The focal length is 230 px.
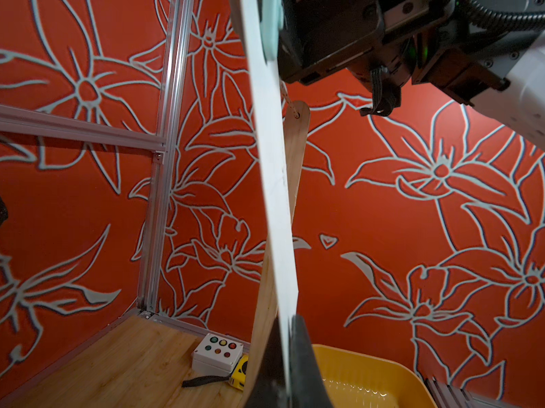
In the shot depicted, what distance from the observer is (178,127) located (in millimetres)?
591

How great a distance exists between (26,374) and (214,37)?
2.288 ft

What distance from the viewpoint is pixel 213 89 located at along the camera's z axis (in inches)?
21.98

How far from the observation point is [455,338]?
49.6 cm

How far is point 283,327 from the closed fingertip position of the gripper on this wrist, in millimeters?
26

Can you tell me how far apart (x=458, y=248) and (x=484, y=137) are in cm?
22.4

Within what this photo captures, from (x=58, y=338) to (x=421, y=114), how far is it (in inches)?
32.02

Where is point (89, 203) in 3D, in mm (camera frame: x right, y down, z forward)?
(-341, -1, 459)

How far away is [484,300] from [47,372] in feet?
2.816

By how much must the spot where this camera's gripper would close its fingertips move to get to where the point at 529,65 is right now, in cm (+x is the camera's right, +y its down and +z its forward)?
(18.8, -14.7, 6.0)

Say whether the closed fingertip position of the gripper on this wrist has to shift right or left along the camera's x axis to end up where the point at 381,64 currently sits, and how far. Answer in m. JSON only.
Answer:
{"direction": "right", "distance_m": 0.077}

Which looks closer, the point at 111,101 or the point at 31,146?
the point at 31,146

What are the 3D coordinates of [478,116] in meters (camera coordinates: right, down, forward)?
(0.419, -0.167, 0.429)

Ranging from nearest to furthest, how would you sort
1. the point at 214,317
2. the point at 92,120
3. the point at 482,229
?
the point at 92,120 < the point at 482,229 < the point at 214,317

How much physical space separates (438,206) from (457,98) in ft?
1.041

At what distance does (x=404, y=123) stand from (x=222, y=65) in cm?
43.2

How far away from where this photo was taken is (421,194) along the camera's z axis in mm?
475

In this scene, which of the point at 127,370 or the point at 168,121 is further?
the point at 168,121

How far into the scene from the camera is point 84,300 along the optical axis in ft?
1.628

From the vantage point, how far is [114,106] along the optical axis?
457mm

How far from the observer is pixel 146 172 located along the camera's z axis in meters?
0.572

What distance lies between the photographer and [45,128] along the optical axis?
0.344m

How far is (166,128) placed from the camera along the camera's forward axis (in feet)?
1.878

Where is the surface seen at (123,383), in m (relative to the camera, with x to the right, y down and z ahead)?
(-0.253, 0.288, 0.423)

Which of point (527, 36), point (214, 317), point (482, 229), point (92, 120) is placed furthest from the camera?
point (214, 317)

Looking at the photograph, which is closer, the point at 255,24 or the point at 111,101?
the point at 255,24

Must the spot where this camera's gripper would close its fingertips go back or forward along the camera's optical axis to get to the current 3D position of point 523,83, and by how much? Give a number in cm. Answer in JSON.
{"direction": "forward", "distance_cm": 6.6}
